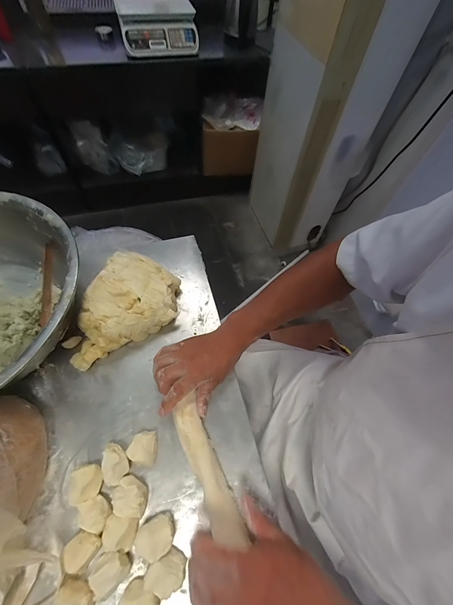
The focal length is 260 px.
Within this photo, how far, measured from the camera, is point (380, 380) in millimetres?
278

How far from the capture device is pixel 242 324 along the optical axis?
439mm

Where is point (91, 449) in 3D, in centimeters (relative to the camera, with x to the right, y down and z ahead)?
(-20.2, 21.9, 39.5)

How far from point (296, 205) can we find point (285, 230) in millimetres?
198

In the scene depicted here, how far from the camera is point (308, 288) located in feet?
1.376

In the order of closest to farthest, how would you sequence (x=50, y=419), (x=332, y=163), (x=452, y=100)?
1. (x=50, y=419)
2. (x=452, y=100)
3. (x=332, y=163)

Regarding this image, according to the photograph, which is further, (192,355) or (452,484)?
(192,355)

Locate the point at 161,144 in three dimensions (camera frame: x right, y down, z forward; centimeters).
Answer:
(-41.1, -99.8, 166.4)

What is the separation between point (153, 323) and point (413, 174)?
130.2cm

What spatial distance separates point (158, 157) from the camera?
1.652 meters

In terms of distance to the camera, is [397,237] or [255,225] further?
[255,225]

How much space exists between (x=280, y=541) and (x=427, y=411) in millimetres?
235

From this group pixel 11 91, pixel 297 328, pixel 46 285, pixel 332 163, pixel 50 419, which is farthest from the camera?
pixel 11 91

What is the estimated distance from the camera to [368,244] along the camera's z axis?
36.3 cm

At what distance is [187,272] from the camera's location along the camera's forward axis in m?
0.550

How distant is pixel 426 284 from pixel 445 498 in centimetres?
17.4

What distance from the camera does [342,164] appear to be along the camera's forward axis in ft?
3.923

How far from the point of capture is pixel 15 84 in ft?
4.198

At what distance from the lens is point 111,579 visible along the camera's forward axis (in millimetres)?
314

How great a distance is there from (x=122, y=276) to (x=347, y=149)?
1.145m

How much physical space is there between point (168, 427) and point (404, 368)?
34.1 cm

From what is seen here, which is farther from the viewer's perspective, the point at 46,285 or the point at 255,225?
the point at 255,225

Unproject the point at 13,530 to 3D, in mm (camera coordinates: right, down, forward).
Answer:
(-239, 256, 296)
